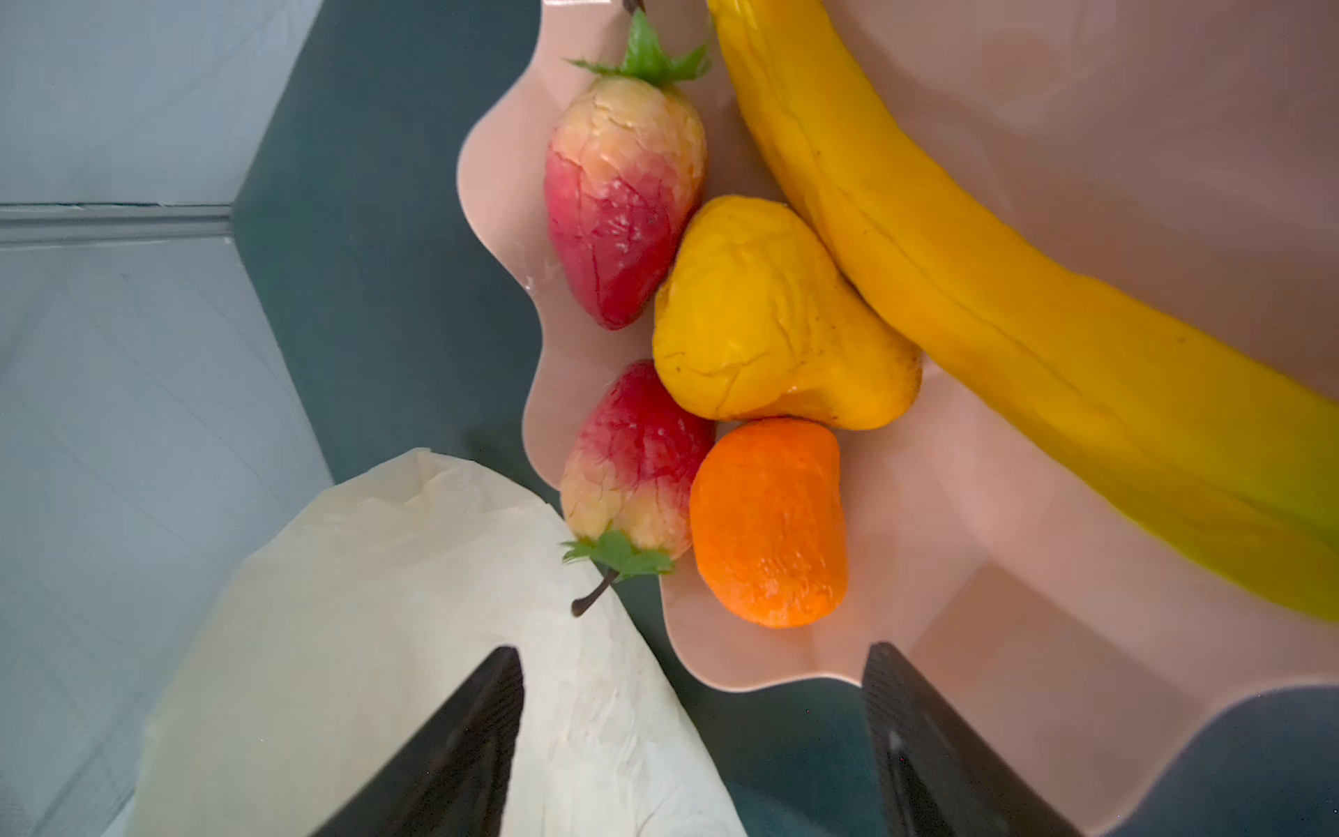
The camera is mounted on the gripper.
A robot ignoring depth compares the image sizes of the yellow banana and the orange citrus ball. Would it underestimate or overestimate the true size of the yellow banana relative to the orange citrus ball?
Overestimate
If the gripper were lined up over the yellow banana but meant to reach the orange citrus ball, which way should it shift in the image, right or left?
Left
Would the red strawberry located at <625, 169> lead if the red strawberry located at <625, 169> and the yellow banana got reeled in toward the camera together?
No
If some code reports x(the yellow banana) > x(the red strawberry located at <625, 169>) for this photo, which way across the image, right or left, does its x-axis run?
Right
